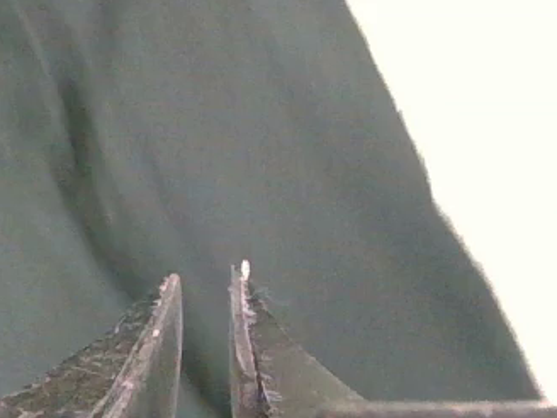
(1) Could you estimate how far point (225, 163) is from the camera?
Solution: Approx. 268 mm
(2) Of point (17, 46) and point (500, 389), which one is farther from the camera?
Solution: Point (500, 389)
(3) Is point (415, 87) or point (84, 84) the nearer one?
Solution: Point (84, 84)
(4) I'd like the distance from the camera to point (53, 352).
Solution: Approx. 258 mm
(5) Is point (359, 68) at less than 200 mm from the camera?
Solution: No
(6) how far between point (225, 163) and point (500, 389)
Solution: Approx. 170 mm
